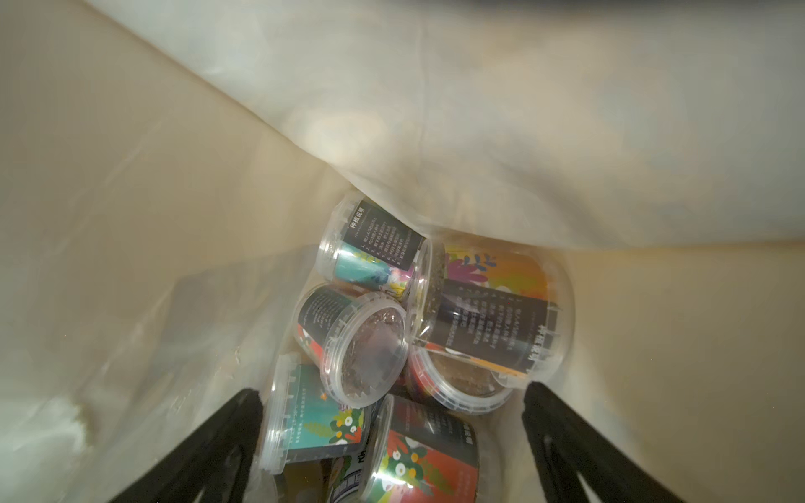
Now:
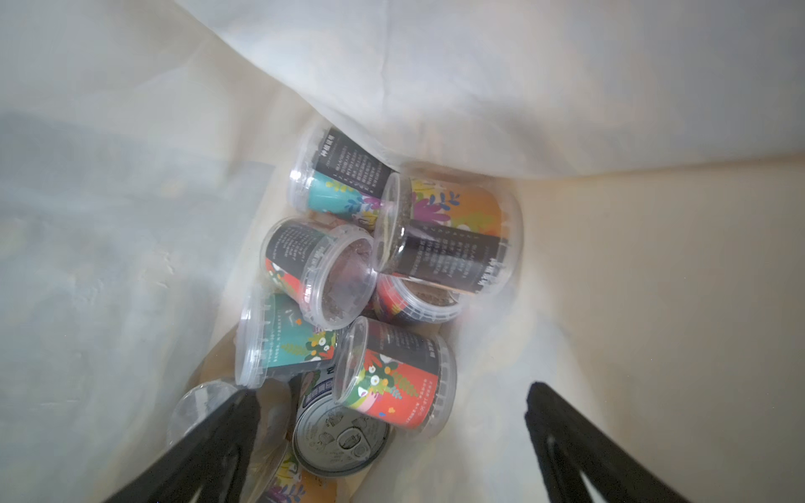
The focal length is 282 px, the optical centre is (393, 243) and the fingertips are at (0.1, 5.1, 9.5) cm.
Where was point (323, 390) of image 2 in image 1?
[353, 484]
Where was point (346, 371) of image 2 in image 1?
[372, 458]
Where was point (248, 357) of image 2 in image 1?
[269, 435]
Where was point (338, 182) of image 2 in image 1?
[365, 254]
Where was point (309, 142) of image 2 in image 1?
[339, 214]
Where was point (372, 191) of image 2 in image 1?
[399, 263]
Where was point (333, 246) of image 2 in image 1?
[356, 315]
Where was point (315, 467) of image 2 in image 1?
out of view
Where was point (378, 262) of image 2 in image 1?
[410, 333]
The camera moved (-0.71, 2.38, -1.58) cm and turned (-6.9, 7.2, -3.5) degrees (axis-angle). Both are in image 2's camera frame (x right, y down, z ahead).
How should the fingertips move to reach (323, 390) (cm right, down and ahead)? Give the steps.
Match in image 1: (353, 484)
Lens distortion: small, but non-square pixels can throw off triangulation
Depth ≈ 22.3 cm
Right of the camera ≈ -5.5 cm
Down from the camera ≈ 10.9 cm
Offset = (right, down, depth) - fingertips = (-5.5, 10.9, 22.3) - (0.1, 5.1, 9.5) = (-5.6, 5.8, 12.8) cm
Would closing now pinch that exact spot? no
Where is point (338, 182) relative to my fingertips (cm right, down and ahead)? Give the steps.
Match in image 1: (365, 254)
Lens distortion: small, but non-square pixels can throw off triangulation
Depth ≈ 21.4 cm
Right of the camera ≈ -4.2 cm
Down from the camera ≈ -4.2 cm
Offset = (right, down, depth) - fingertips = (-4.2, -4.2, 21.4) - (0.1, 5.1, 9.5) = (-4.3, -9.3, 11.9) cm
Would closing now pinch that exact spot? no
